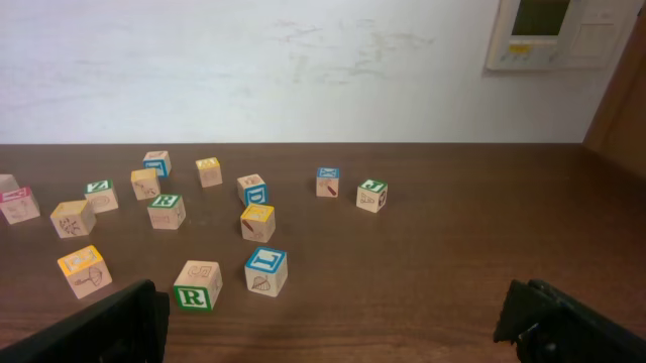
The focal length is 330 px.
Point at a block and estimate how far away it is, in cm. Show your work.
Location: (84, 267)
Endpoints: (75, 251), (95, 290)
Size in the image = √((95 − 75)² + (290 − 251)²) = 44 px
Physical size ≈ 4.1 cm
Distance from the camera = focal length × physical size ÷ size in the image = 330 × 4.1 ÷ 44 = 30.7 cm
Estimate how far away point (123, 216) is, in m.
0.417
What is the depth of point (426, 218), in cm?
42.3
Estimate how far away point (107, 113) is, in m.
0.588
